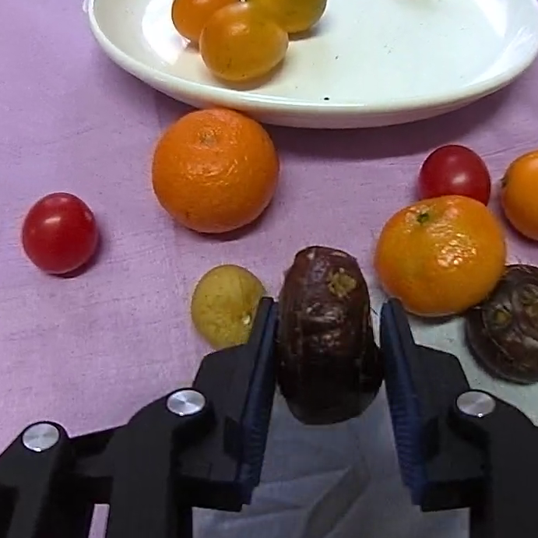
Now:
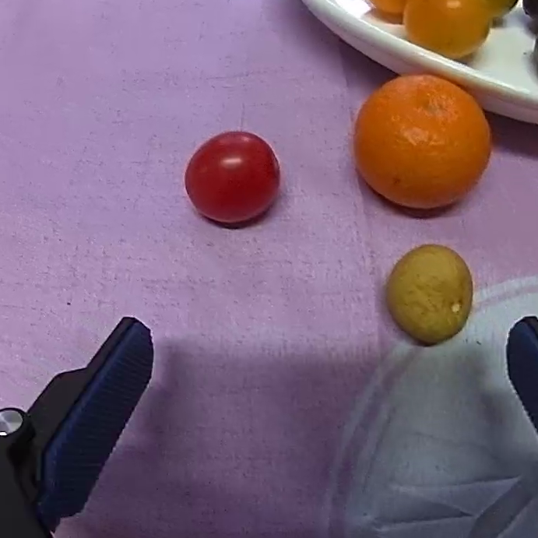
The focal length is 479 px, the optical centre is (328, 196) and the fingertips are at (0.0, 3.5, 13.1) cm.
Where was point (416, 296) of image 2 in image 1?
[208, 315]
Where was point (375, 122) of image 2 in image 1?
[160, 164]
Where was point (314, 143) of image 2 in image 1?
[132, 187]
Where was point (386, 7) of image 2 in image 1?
[196, 41]
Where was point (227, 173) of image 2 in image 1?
[51, 231]
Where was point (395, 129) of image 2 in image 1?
[174, 168]
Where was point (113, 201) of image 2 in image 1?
out of view
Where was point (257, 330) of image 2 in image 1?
[95, 363]
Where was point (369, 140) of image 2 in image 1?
[158, 181]
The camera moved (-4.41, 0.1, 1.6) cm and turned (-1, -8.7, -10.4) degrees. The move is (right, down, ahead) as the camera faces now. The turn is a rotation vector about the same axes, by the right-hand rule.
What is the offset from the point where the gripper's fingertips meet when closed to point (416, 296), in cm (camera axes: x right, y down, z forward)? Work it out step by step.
Same point in image 1: (208, 315)
Lens distortion: small
Without the rotation = (208, 315) rotated by (1, 8.7, 10.4) degrees = (265, 287)
Shift in x = 265 − 416 = -151 px
Pixels from centre = 265 − 328 = -63 px
Depth = (focal length × move right − pixels from centre × move ahead) / shift = (479 × (-4.41) − (-63) × 1.6) / (-151) = (-2112.39 − (-100.8)) / (-151) = -2011.59 / (-151) = 13.3 cm
Right of the camera = (x − centre x) × depth / focal length = (416 − 328) × 13.3 / 479 = 2.4 cm
Down from the camera = (y − centre y) × depth / focal length = (296 − 196) × 13.3 / 479 = 2.8 cm
Offset = (right, down, depth) − fingertips = (2.4, 2.8, 13.3) − (0.0, 3.5, 13.1) = (2.4, -0.7, 0.2) cm
Would the fingertips close on that exact spot? maybe
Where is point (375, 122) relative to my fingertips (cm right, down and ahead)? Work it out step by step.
Same point in image 1: (160, 164)
Lens distortion: small
Without the rotation = (160, 164) rotated by (1, 8.7, 10.4) degrees = (246, 135)
Shift in x = 246 − 375 = -129 px
Pixels from centre = 246 − 328 = -82 px
Depth = (focal length × move right − pixels from centre × move ahead) / shift = (479 × (-4.41) − (-82) × 1.6) / (-129) = (-2112.39 − (-131.2)) / (-129) = -1981.19 / (-129) = 15.4 cm
Right of the camera = (x − centre x) × depth / focal length = (375 − 328) × 15.4 / 479 = 1.5 cm
Down from the camera = (y − centre y) × depth / focal length = (122 − 196) × 15.4 / 479 = -2.4 cm
Offset = (right, down, depth) − fingertips = (1.5, -2.4, 15.4) − (0.0, 3.5, 13.1) = (1.5, -5.9, 2.3) cm
Would the fingertips close on that exact spot? no
